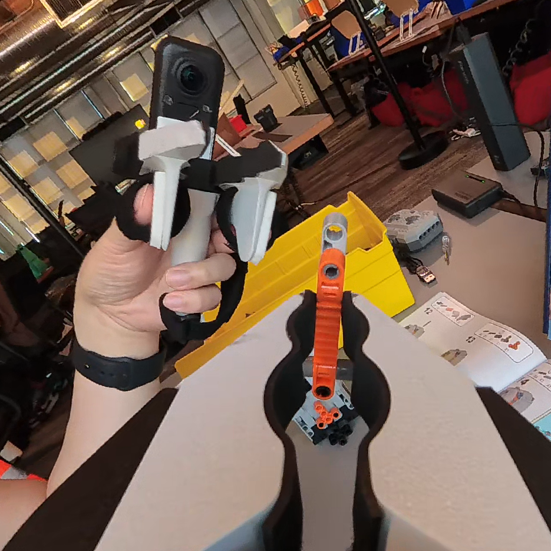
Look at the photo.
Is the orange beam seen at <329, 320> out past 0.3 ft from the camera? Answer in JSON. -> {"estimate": true}
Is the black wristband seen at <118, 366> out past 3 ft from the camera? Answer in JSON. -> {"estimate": false}
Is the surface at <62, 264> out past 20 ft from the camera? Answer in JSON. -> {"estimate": false}
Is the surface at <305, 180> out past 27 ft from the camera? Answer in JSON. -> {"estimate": false}
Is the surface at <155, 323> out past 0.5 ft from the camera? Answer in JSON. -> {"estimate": true}
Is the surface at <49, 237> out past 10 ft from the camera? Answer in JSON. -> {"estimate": true}
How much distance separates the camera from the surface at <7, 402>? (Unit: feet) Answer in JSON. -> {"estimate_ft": 8.5}
